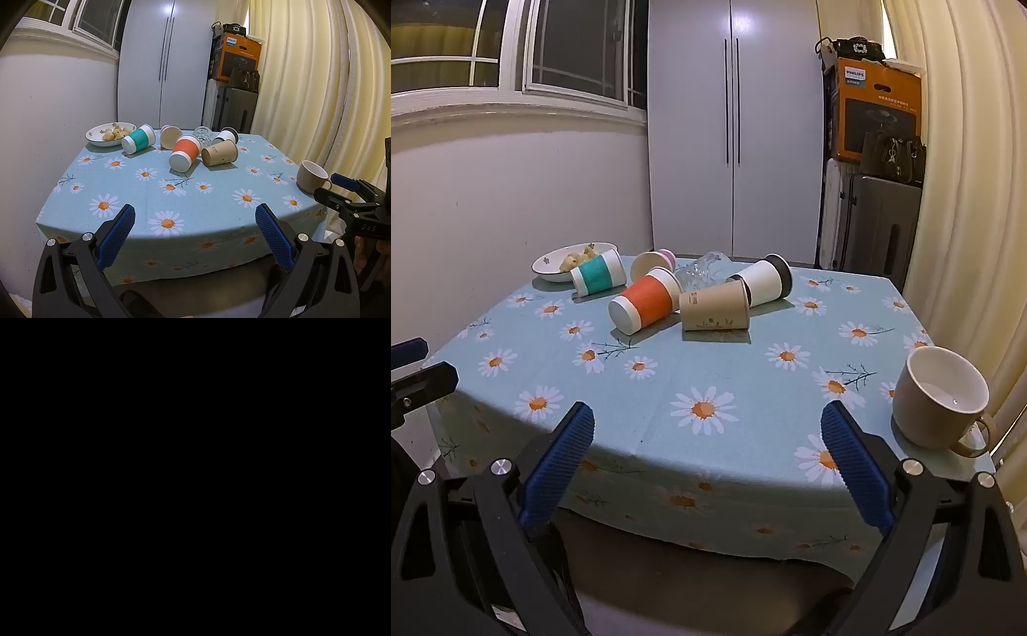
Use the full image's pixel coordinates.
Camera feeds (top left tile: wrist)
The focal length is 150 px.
Judge whether the pink cup near (170, 137) lies more than 40 inches away from the camera. (Y/N)

N

Guess how far the beige mug near (311, 176) is from the lens. [inches] Just the number.

12.8

Does the teal-banded cup near (138, 142) appear closer to the camera than the white wardrobe near (166, 61) in this picture? (Y/N)

Y

